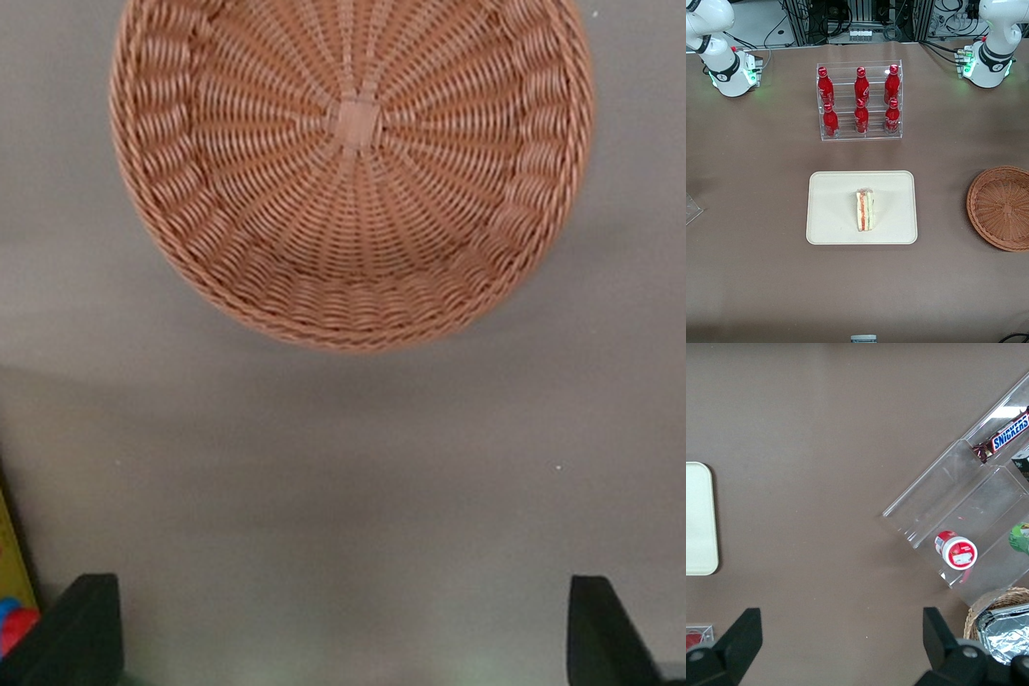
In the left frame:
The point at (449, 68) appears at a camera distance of 48.5 centimetres.
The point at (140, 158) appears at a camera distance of 48.7 centimetres.
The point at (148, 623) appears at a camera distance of 67.3 centimetres.
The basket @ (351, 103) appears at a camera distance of 50.0 centimetres.
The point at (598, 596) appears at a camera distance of 13.1 centimetres.
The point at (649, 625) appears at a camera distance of 62.4 centimetres.
